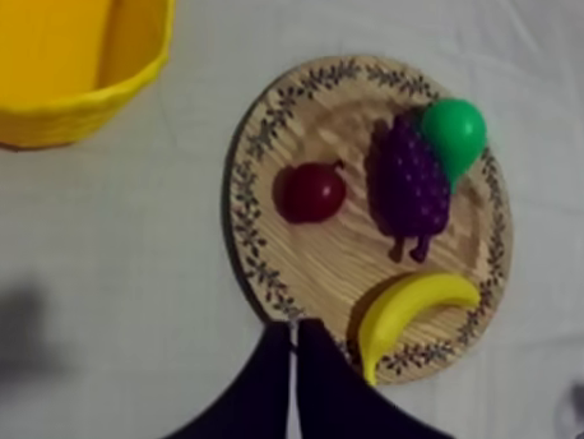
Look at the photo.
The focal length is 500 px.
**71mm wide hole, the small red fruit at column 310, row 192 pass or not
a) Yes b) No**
a

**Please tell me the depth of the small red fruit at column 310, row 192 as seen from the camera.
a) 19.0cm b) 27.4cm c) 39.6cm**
c

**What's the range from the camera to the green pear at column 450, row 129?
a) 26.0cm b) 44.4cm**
b

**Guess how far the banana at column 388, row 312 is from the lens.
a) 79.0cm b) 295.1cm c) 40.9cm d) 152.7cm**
c

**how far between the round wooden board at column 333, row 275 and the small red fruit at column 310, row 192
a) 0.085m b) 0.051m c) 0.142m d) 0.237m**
a

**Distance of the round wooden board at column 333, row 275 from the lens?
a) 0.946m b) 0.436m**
b

